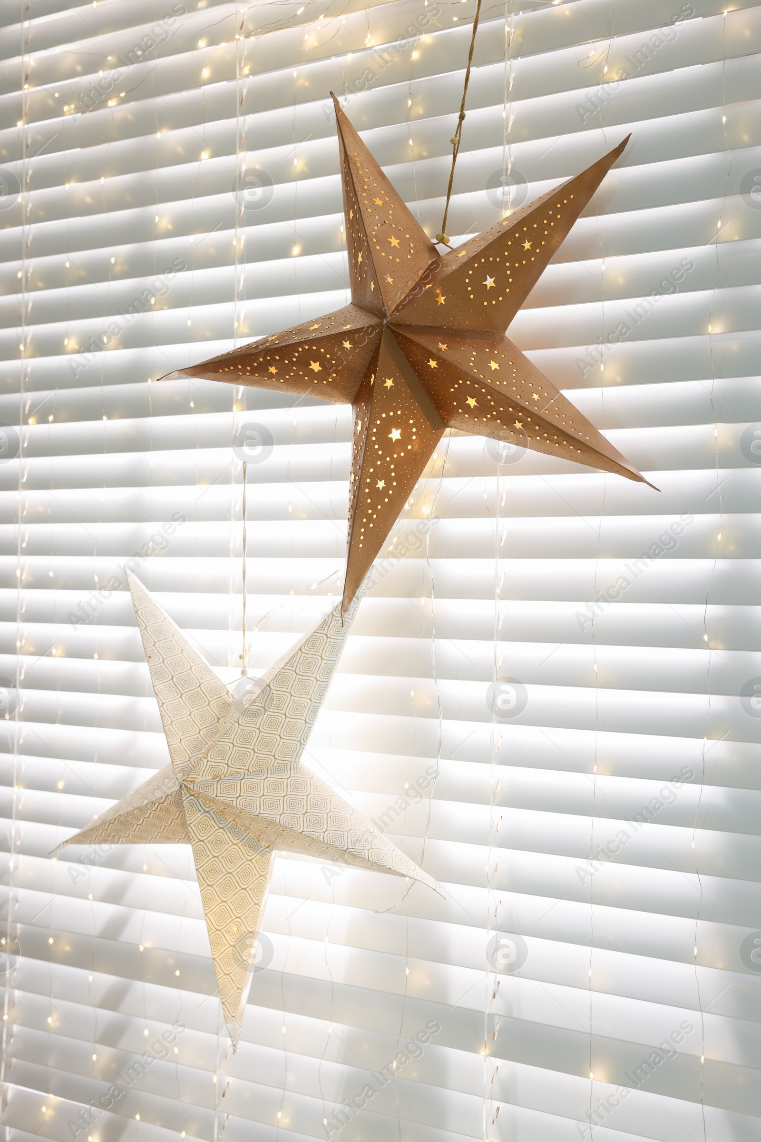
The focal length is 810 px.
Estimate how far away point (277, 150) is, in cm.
97.9
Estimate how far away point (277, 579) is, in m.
0.969
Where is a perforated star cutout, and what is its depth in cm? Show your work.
Location: (418, 352)
Edge pixels: (345, 608), (628, 137)
Apparent size = √((628 − 345)² + (608 − 137)²) = 549 px
Actual size ≈ 50.0 cm
Depth = focal length × actual size / apparent size = 810 × 50.0 / 549 = 73.8 cm
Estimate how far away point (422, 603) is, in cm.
90.2
